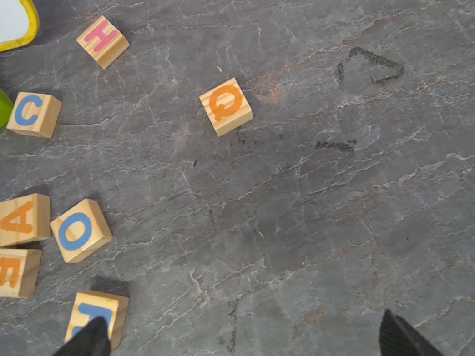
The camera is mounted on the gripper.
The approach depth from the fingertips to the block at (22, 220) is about 0.11 m.
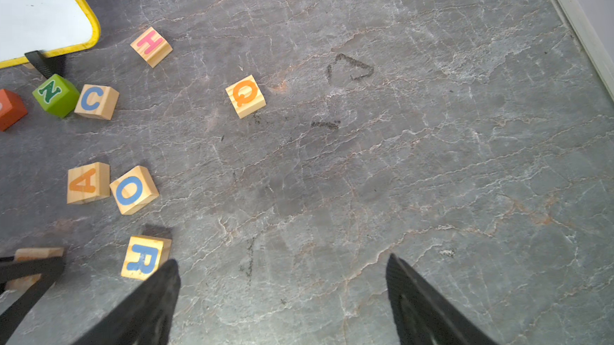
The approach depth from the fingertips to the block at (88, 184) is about 0.11 m.
